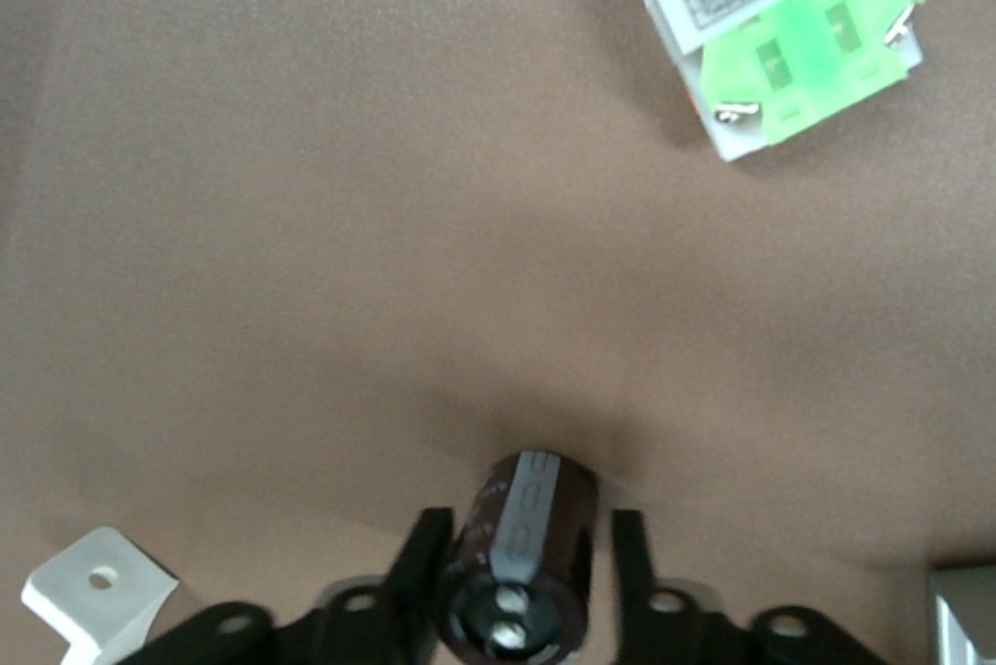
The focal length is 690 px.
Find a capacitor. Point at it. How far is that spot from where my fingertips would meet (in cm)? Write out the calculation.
Where the fingertips would meet: at (529, 574), depth ~ 16.4 cm
Capacitor: at (514, 598), depth ~ 12.5 cm
Ahead = object depth - fingertip depth = 12.5 - 16.4 = -3.9 cm
Right of the fingertips ~ 0.0 cm
Down from the fingertips ~ -1.0 cm
Total distance = sqrt(ahead**2 + right**2 + down**2) = sqrt((-3.9)**2 + 0.0**2 + (-1.0)**2) = 4.0 cm
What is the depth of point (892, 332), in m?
0.147
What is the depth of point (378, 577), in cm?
13.1
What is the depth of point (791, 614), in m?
0.110
